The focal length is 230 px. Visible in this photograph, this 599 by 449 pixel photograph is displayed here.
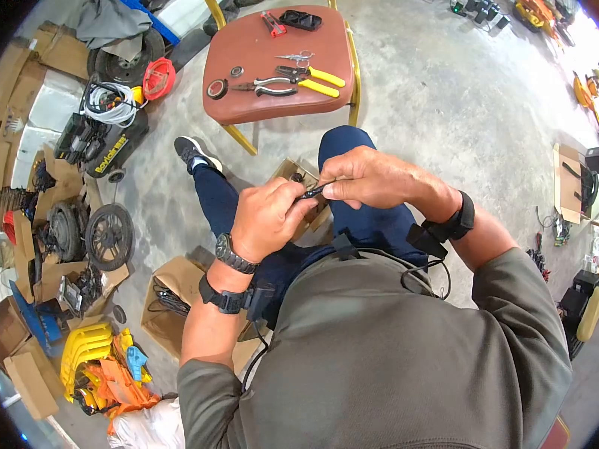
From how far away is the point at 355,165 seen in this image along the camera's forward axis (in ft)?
0.846

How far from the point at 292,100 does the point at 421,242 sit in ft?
1.300

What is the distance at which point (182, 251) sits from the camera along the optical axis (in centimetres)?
100.2

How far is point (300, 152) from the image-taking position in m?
0.907

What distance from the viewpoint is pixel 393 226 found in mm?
440

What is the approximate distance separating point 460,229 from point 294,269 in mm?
352

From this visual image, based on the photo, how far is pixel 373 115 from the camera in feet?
2.783

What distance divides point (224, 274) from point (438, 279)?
0.925m

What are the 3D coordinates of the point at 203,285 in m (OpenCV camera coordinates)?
(-0.140, 0.088, 0.307)

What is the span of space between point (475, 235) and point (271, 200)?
270 mm

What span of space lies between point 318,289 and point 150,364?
164.4cm

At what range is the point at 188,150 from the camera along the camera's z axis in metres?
0.835

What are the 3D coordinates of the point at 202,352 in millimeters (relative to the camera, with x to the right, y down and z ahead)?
(-146, 188, 280)

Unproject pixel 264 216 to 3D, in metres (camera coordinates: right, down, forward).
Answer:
(-0.040, -0.009, 0.261)

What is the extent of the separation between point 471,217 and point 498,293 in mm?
105

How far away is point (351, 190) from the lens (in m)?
0.268

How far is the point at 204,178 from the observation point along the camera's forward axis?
32.13 inches

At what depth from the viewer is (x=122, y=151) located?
0.916 m
